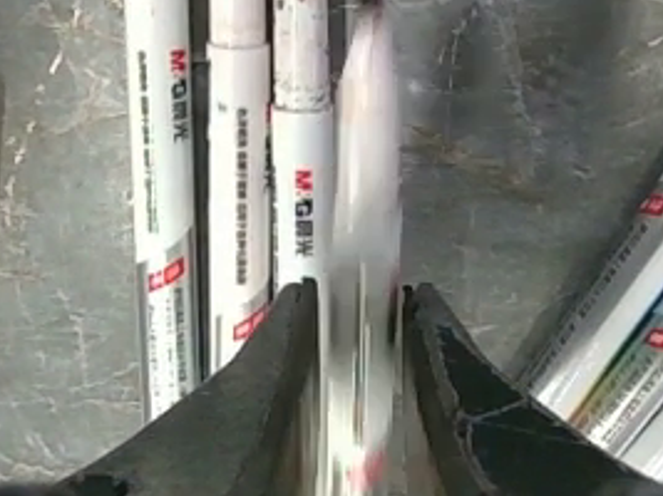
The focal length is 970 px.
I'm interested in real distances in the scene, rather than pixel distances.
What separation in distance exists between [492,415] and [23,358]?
123 mm

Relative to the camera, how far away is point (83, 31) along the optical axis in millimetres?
160

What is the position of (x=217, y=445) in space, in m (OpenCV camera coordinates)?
(-0.010, 0.017, 0.087)

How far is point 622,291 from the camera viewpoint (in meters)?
0.152

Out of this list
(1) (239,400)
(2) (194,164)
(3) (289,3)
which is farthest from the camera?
(2) (194,164)

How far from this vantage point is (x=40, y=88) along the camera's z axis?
16.6 cm

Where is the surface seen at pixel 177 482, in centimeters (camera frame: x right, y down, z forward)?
(-1.2, 1.8, 7.7)

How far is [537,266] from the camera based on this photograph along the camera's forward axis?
0.534ft

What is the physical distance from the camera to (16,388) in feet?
0.637

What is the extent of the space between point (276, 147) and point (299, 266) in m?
0.020

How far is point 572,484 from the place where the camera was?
0.076 metres

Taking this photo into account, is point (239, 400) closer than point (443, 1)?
Yes

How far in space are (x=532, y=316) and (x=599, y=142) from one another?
0.033 meters

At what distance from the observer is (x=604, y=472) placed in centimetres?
8.0

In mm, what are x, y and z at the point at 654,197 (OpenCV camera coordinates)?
(50, -8, 148)

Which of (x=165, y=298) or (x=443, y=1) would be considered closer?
(x=443, y=1)

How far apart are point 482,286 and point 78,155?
0.242ft

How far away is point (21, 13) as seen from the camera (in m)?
0.161

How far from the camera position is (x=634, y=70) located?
146 millimetres

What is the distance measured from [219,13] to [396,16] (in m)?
0.027

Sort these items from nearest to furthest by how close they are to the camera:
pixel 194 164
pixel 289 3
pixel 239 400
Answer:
pixel 239 400, pixel 289 3, pixel 194 164

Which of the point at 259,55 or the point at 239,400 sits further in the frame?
the point at 259,55
